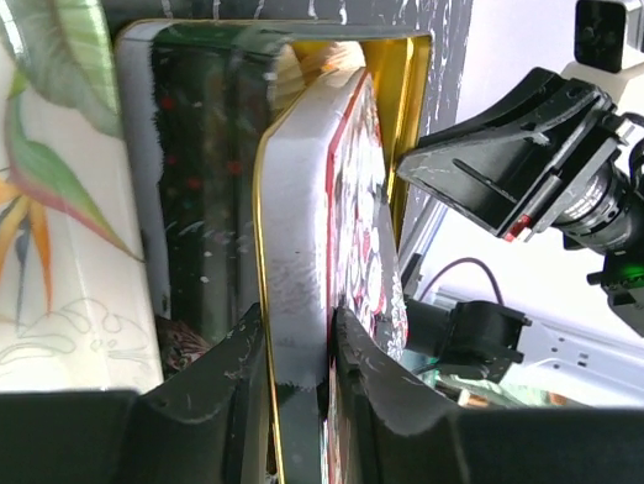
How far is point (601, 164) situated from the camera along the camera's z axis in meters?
0.288

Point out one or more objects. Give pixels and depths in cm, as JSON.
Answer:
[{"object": "open tin", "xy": [201, 148], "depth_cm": 14.1}, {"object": "snowman lid", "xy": [315, 198], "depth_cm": 10.5}]

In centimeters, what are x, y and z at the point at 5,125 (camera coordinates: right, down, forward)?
(-7.6, -2.8, 11.4)

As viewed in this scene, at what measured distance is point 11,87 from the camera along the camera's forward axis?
0.113 metres

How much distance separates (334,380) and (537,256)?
2.560ft

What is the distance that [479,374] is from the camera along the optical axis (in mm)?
530

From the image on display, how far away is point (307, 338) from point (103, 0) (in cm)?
11.0

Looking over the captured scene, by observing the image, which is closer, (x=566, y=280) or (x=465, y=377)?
(x=465, y=377)

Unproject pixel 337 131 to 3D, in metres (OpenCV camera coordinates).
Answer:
(0.004, -0.027, 0.116)

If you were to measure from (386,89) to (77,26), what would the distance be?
17.6cm

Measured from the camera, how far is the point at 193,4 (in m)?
0.167

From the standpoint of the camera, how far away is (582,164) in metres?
0.287

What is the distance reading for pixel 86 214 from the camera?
13.6 cm

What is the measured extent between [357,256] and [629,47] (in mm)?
238

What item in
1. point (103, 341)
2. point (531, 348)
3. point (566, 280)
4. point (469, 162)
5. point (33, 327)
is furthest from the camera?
point (566, 280)

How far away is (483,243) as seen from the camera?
846 mm

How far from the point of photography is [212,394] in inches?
2.97

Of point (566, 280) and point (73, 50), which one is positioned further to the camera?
point (566, 280)
